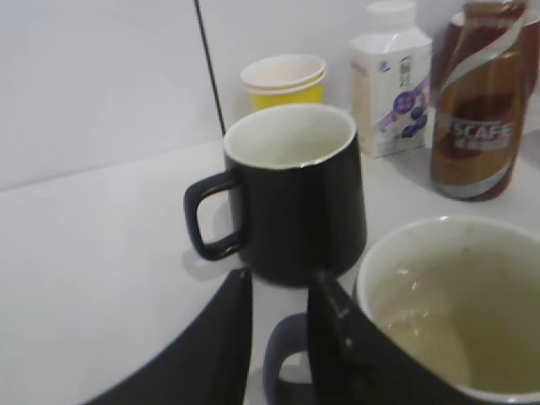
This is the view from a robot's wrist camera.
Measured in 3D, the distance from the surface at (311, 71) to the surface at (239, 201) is 6.8 inches.
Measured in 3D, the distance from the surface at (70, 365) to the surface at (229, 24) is 12.2 inches.
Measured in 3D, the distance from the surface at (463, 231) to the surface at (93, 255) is 10.0 inches.
